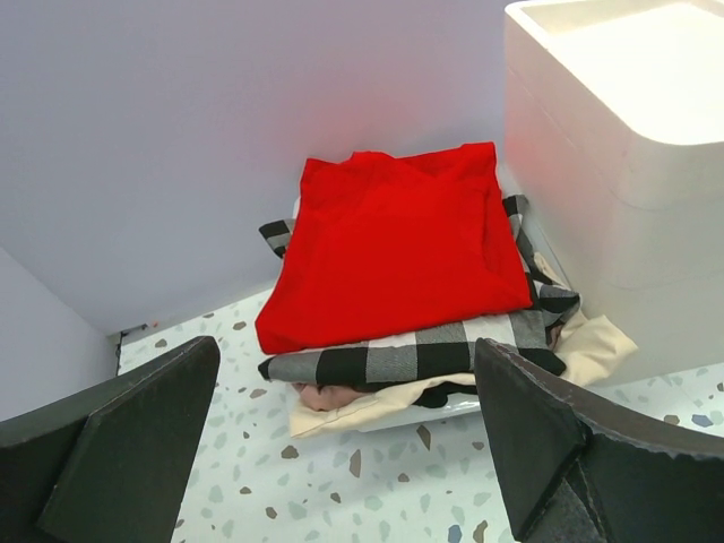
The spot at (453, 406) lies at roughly 34.6 cm from the camera.
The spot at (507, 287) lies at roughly 34.7 cm from the camera.
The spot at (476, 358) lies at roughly 14.9 cm from the camera.
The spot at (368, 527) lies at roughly 39.9 cm from the camera.
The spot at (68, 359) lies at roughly 55.8 cm from the camera.
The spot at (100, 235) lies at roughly 55.2 cm from the camera.
